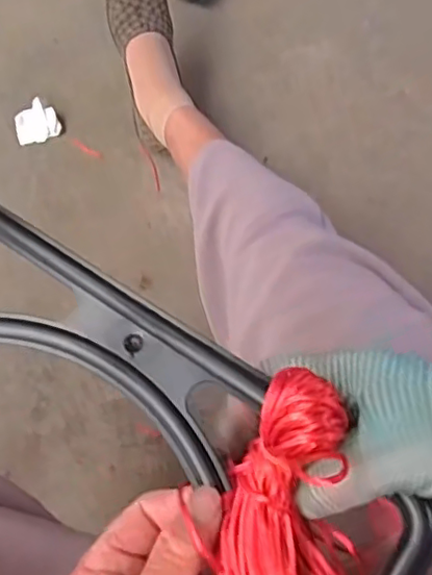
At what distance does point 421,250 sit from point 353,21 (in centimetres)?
39.4

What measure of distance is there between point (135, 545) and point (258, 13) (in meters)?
0.941

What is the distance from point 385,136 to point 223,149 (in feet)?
1.104

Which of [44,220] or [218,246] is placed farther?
[44,220]

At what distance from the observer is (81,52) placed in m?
0.986

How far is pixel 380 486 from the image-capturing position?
0.829 ft

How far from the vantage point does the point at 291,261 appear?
0.537 metres

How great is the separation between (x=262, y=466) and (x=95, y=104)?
79.8cm

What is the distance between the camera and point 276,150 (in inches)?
37.23

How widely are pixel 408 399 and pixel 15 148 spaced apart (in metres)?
0.804

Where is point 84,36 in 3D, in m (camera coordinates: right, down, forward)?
(-0.201, -0.382, 0.991)

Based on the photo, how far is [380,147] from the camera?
3.108ft

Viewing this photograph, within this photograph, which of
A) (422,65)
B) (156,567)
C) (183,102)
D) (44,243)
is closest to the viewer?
(156,567)

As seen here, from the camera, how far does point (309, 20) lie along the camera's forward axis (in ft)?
3.385

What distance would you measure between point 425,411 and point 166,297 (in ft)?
2.081

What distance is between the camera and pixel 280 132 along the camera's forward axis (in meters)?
0.955

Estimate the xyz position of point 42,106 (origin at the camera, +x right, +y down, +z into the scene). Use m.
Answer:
(-0.254, -0.263, 0.941)

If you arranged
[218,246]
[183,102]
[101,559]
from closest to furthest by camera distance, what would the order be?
[101,559], [218,246], [183,102]

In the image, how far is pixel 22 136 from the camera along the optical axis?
93.3cm

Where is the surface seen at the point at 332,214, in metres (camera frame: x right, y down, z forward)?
(0.166, -0.104, 0.927)

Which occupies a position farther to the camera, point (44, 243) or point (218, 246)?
point (218, 246)

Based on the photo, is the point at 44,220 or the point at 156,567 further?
the point at 44,220

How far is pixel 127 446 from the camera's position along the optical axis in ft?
2.632
